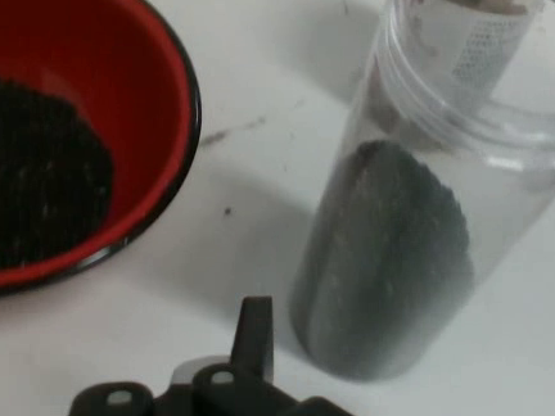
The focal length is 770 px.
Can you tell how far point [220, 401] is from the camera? About 13.1 cm from the camera.
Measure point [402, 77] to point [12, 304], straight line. Estimated: 20.4 cm.
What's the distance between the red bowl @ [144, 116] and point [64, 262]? Around 9.4 cm, point to point.
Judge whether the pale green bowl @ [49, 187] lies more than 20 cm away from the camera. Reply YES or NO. I can't find the pale green bowl in this picture.
